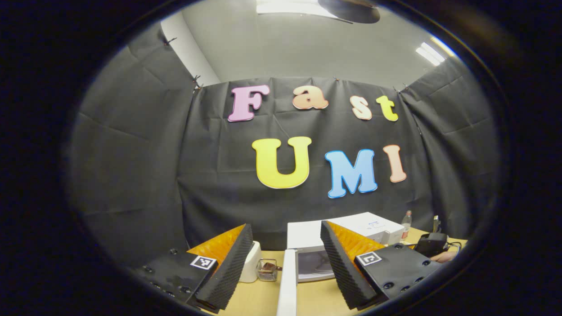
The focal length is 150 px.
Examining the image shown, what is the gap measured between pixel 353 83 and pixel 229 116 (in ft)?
3.529

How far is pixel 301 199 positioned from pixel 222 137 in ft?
2.087

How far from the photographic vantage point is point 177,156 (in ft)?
2.460

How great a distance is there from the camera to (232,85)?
973mm

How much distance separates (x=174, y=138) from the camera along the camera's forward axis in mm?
728

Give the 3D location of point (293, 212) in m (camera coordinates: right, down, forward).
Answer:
(0.069, 0.346, 0.744)

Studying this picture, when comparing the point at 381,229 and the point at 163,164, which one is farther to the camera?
the point at 163,164

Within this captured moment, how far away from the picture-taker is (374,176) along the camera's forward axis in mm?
794

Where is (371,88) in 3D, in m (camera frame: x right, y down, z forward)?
(0.824, -0.728, 0.973)

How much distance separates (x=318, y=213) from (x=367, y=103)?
3.286ft

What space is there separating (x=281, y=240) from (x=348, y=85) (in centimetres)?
139.5

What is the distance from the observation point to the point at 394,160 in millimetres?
805

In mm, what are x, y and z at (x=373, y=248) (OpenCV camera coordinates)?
(71, 79, 72)

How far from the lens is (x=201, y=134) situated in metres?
0.840

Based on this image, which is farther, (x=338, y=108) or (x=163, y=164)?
(x=338, y=108)

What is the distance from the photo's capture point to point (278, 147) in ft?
2.788

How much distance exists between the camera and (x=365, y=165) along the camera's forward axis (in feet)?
2.675

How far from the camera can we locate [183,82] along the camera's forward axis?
2.486 feet

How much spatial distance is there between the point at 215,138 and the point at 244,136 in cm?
19.3

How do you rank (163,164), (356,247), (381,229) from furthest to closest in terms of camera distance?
(163,164)
(381,229)
(356,247)

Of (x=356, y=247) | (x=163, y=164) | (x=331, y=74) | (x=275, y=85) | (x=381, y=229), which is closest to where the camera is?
(x=356, y=247)

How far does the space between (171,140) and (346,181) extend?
1120 mm

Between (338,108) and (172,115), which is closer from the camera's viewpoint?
(172,115)
